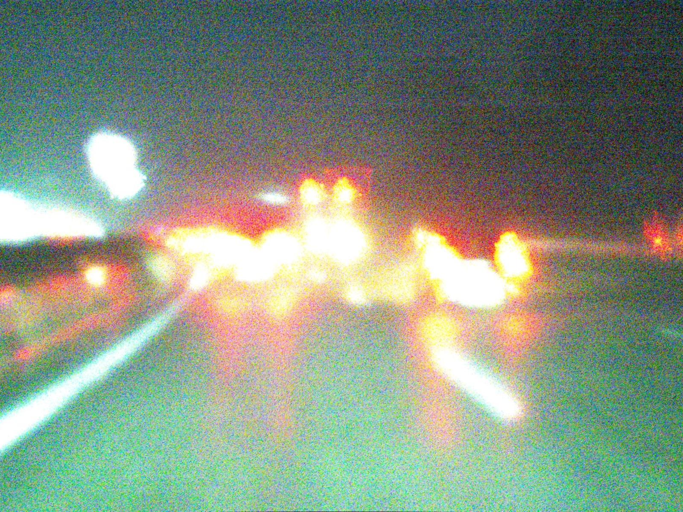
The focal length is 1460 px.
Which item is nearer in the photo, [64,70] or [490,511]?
[490,511]

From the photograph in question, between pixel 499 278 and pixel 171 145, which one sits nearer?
pixel 499 278

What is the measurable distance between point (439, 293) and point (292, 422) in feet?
45.3

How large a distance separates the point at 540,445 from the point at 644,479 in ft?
4.89

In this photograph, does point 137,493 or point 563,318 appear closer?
point 137,493

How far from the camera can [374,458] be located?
32.5ft

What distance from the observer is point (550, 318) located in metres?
25.3

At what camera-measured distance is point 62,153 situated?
119 feet

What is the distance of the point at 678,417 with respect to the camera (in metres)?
11.5

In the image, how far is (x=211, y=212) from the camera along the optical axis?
1448 inches

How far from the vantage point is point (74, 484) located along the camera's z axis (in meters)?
8.79

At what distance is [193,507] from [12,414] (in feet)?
13.9

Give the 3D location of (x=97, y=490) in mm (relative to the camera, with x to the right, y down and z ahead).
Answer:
(-1455, 1383, 8699)

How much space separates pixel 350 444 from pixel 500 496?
2275 millimetres

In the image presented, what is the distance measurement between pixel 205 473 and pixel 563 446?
2675mm

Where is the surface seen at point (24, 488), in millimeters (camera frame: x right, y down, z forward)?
(-1899, 1386, 8765)

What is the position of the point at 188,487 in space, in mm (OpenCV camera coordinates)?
(-909, 1371, 8709)

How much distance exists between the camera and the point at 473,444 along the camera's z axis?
10499mm

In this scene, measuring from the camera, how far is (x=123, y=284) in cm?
3645

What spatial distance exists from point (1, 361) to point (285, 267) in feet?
61.4

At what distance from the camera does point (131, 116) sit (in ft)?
120

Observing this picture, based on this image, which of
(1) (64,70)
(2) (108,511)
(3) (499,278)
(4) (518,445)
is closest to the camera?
(2) (108,511)

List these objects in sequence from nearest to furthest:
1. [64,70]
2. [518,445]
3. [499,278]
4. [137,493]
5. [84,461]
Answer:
1. [137,493]
2. [84,461]
3. [518,445]
4. [499,278]
5. [64,70]
